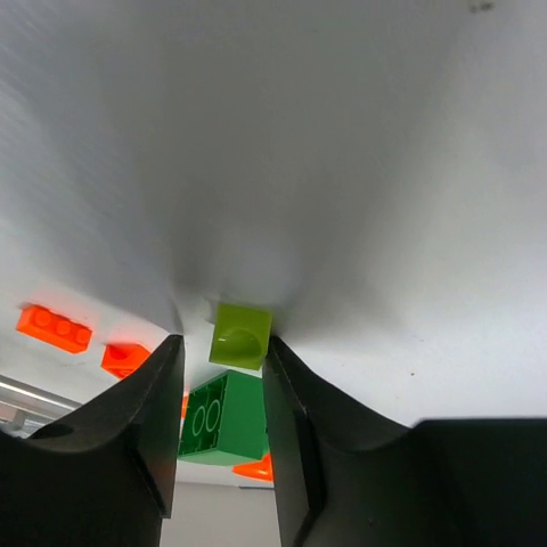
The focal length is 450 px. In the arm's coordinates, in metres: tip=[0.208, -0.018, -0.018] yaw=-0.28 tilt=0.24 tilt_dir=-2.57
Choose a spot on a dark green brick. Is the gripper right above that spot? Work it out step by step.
Dark green brick: pixel (222, 431)
Where the gripper would land: (223, 338)
Offset right in the image: about 0.003 m
Offset up in the image: about -0.035 m
Image right, in the arm's axes = (cos(yaw), sin(yaw)) = (cos(-0.28), sin(-0.28)) = (0.961, -0.276)
Image up, in the arm's axes = (-sin(yaw), cos(yaw)) = (0.276, 0.961)
Move = offset right * image right + offset up * image up = 0.003 * (0.961, -0.276) + (-0.035) * (0.276, 0.961) = (-0.007, -0.034) m
New position = tip + move = (0.208, -0.018) + (-0.007, -0.034) = (0.201, -0.052) m
Distance to move = sqrt((-0.007)^2 + (-0.034)^2) = 0.035 m
Lined up (within 0.02 m)? 0.035 >= 0.02, so no
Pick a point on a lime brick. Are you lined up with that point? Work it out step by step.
Lime brick: pixel (241, 334)
Where the gripper would land: (223, 338)
Offset right in the image: about 0.007 m
Offset up in the image: about 0.020 m
Image right, in the arm's axes = (cos(yaw), sin(yaw)) = (cos(-0.28), sin(-0.28)) = (0.961, -0.276)
Image up, in the arm's axes = (-sin(yaw), cos(yaw)) = (0.276, 0.961)
Move = offset right * image right + offset up * image up = 0.007 * (0.961, -0.276) + 0.020 * (0.276, 0.961) = (0.012, 0.017) m
New position = tip + move = (0.208, -0.018) + (0.012, 0.017) = (0.220, -0.001) m
Distance to move = sqrt(0.012^2 + 0.017^2) = 0.021 m
Lined up (within 0.02 m)? 0.021 >= 0.02, so no
